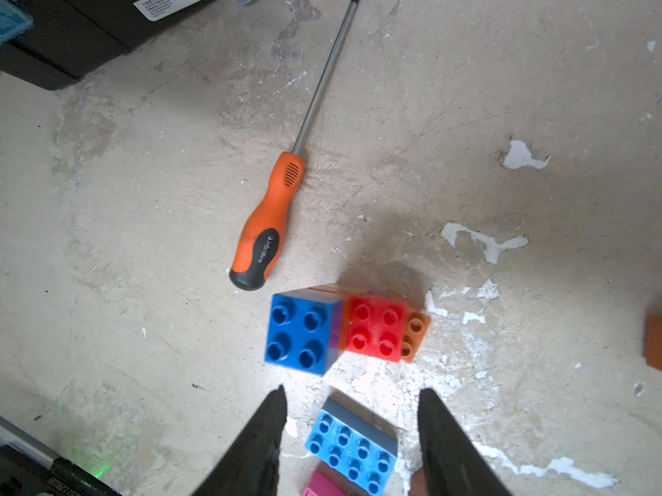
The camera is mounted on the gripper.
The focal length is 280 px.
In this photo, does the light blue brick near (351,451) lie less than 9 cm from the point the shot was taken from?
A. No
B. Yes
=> A.
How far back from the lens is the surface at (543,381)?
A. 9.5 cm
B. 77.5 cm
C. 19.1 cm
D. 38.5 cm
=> C.
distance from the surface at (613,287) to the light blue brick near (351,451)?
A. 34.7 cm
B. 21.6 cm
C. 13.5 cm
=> B.
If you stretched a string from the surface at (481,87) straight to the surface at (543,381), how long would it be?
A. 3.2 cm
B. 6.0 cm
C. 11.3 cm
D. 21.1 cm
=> D.
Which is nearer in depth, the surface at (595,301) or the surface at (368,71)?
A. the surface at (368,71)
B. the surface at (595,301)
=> B.
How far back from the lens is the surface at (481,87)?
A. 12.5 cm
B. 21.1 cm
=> B.
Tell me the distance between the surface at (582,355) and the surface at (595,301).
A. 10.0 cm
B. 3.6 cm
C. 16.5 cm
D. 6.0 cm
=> B.
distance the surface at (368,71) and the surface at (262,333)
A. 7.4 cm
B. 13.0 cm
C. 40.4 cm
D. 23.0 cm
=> D.
